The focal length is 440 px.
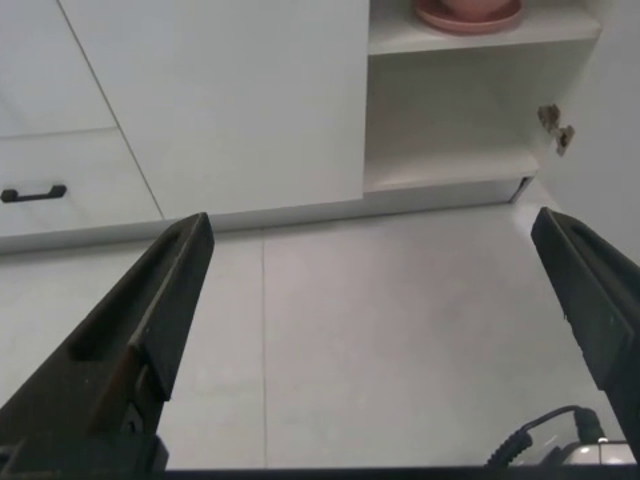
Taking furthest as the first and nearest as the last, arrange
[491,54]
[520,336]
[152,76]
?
[491,54] → [520,336] → [152,76]

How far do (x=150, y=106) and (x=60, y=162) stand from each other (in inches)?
7.39

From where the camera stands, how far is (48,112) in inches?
25.22

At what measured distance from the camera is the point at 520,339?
2.538 feet

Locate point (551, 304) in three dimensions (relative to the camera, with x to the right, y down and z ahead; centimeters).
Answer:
(44.2, 12.3, 81.2)

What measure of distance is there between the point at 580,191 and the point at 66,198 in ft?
2.936

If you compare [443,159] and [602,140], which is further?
[443,159]

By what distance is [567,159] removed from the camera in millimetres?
770

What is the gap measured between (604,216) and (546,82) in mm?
277

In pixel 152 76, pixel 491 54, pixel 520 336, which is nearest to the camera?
pixel 152 76

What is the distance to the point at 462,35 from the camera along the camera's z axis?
64.2 centimetres

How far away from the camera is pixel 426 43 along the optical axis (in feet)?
2.115

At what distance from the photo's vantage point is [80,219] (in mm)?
810

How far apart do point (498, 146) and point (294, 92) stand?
489mm

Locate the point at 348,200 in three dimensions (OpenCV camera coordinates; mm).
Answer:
(55, -77, 851)

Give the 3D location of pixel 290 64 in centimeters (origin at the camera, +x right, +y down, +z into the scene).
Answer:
(-4.3, -24.9, 62.7)

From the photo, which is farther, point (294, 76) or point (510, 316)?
point (510, 316)

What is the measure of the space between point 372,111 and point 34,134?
2.135 ft

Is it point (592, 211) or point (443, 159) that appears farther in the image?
point (443, 159)

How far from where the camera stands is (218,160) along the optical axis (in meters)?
0.740

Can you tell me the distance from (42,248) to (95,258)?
0.119m

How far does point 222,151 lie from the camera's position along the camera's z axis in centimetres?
72.7

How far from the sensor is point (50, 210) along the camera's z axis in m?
0.786
